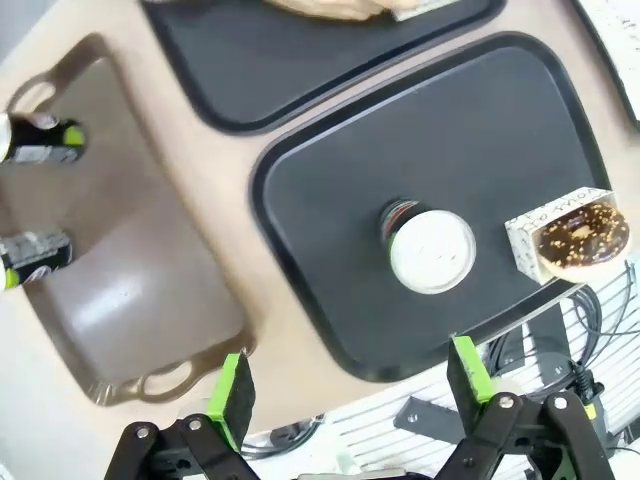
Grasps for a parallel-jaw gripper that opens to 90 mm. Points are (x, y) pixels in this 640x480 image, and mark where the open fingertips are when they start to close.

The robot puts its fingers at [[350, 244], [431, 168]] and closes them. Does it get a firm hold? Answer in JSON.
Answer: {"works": false, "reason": "slips"}

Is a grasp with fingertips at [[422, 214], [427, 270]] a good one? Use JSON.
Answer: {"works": false, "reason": "too_narrow"}

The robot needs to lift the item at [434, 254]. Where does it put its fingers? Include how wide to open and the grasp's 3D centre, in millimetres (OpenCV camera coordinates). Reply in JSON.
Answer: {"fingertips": [[384, 279], [463, 205]], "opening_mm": 76, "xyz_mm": [72, -1, 242]}

